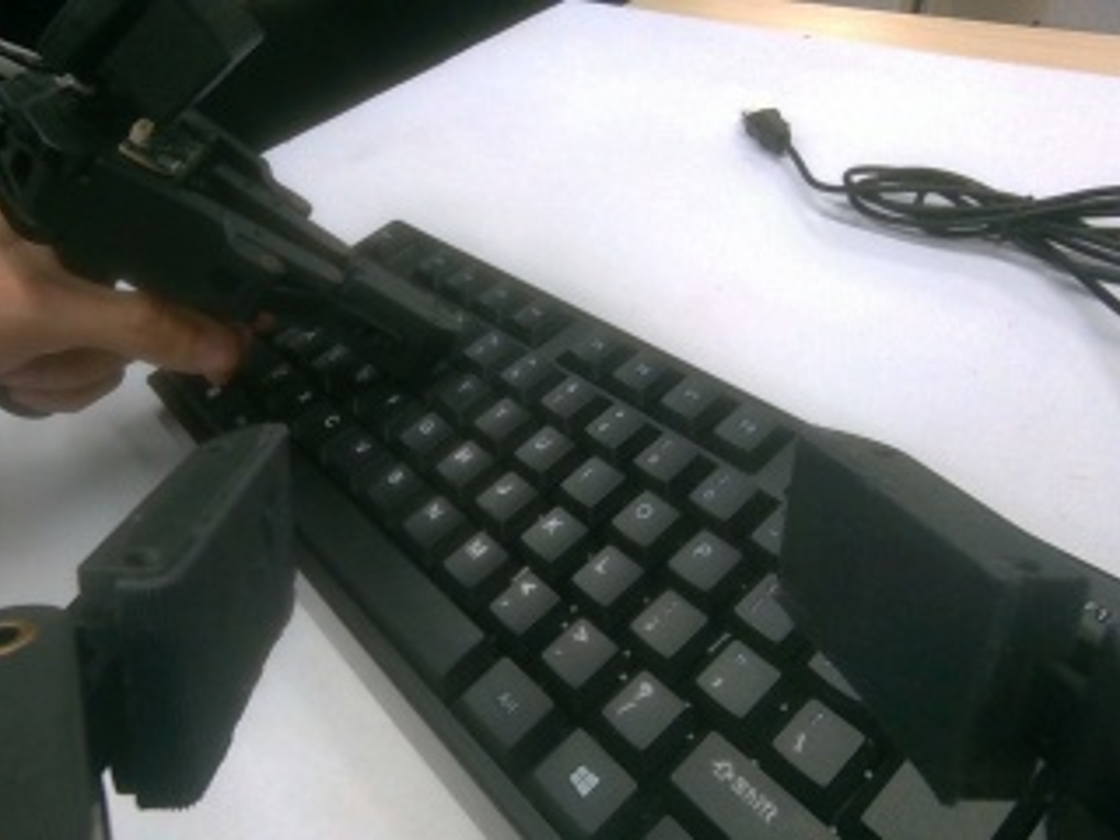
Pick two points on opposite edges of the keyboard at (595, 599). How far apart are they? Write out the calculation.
Real span ≈ 12.4 cm
Endpoints: (434, 732), (802, 431)
Apparent span = √((802 − 434)² + (732 − 431)²) = 475 px
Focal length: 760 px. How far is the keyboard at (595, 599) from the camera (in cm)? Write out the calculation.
Distance = focal length × real span ÷ apparent span = 760 × 12.4 ÷ 475 = 19.8 cm
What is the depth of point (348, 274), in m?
0.238
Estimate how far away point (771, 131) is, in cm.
34.9
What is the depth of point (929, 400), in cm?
23.0
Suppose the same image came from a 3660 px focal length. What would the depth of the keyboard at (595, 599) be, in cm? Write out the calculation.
Distance = focal length × real span ÷ apparent span = 3660 × 12.4 ÷ 475 = 95.5 cm
